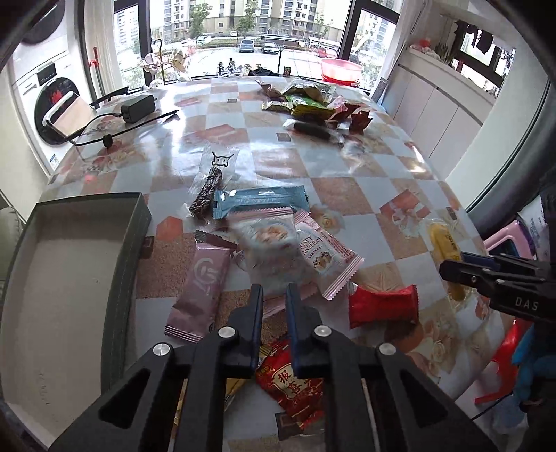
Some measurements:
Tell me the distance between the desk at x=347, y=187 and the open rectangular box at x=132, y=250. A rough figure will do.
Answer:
That's roughly 25 cm.
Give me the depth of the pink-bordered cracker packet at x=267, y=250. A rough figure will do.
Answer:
About 15 cm.
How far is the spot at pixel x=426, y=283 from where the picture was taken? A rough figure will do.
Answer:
Roughly 19 cm.
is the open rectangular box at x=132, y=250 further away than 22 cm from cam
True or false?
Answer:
False
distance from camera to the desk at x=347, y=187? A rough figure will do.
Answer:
Approximately 25 cm.
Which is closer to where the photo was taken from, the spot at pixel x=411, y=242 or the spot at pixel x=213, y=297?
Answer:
The spot at pixel x=213, y=297 is the nearer one.
